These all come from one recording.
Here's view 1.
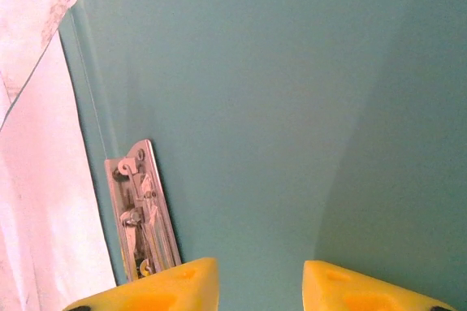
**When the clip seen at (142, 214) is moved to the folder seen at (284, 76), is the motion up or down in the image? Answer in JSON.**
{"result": "up"}

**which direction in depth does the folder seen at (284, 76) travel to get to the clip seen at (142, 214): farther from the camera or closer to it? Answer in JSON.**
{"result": "farther"}

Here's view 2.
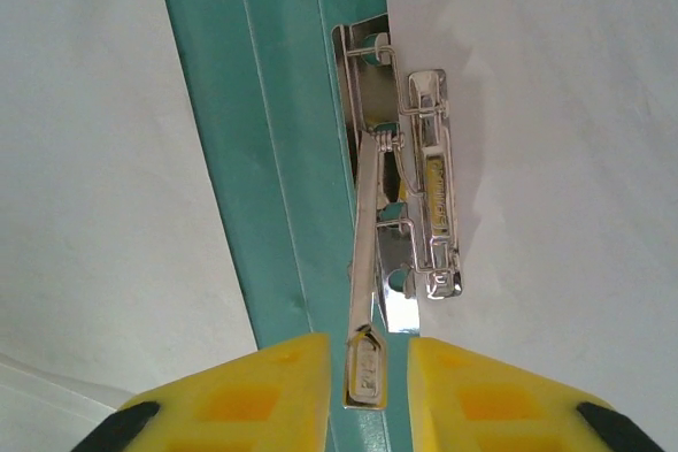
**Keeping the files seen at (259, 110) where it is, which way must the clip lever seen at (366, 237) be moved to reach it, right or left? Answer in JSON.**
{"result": "left"}

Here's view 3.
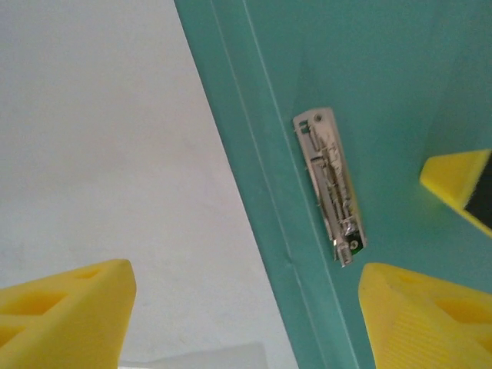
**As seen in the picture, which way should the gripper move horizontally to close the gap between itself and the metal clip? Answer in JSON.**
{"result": "right"}

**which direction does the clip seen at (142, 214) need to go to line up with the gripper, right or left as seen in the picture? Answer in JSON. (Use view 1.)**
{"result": "right"}

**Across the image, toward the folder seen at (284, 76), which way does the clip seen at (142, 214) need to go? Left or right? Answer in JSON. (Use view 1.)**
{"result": "right"}

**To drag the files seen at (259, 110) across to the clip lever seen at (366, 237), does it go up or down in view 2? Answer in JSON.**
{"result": "down"}

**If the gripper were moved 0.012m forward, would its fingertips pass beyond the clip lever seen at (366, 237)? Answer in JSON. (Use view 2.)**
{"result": false}

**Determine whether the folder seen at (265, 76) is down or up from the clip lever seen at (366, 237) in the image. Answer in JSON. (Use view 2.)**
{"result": "up"}

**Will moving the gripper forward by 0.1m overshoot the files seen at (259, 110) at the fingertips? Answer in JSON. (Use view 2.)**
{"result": true}

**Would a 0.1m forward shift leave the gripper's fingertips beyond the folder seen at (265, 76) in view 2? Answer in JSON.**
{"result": true}

